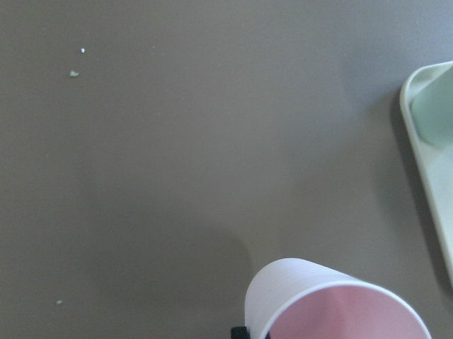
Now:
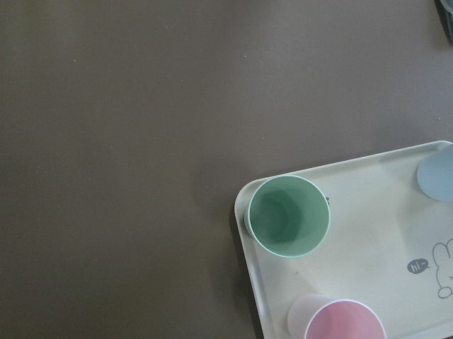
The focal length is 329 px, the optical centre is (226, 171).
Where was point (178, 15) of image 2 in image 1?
out of view
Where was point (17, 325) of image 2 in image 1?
[159, 246]
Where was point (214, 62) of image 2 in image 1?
out of view
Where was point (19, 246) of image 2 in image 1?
[150, 142]
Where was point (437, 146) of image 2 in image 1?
out of view
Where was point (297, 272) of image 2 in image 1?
out of view
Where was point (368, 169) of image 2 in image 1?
out of view
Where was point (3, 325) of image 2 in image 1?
[140, 246]
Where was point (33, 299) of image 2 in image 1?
[177, 210]
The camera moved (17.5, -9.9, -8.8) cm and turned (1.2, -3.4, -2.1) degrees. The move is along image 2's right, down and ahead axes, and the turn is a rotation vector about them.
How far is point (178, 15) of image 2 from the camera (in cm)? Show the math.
Match in image 1: out of view, so can't triangulate
Depth by eye: about 41.5 cm
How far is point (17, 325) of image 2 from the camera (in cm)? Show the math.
Match in image 1: (159, 246)
Lens distortion: small
With the camera's turn undone = (159, 246) rotated by (-1.2, 3.4, 2.1) degrees = (176, 250)
Shift in x = 176 - 17 = 159 px
Pixels from centre = 176 - 226 = -50 px
Depth = (focal length * move right - pixels from centre * move ahead) / shift = (329 * 17.5 - (-50) * (-8.8)) / 159 = (5757.5 - 440) / 159 = 5317.5 / 159 = 33.4 cm
